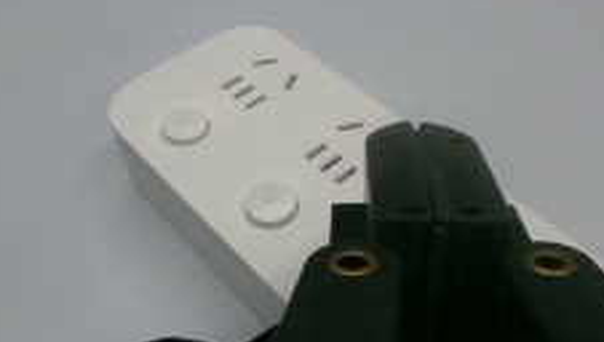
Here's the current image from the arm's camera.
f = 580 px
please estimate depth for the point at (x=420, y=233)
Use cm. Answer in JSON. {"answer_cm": 8.0}
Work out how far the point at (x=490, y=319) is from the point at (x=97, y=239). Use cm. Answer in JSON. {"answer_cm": 15.4}
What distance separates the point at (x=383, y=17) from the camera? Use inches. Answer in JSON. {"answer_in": 10.6}
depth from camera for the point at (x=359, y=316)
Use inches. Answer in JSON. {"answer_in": 2.6}
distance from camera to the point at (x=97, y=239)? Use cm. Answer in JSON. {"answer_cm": 20.1}
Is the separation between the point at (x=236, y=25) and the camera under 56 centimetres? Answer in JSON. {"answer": true}
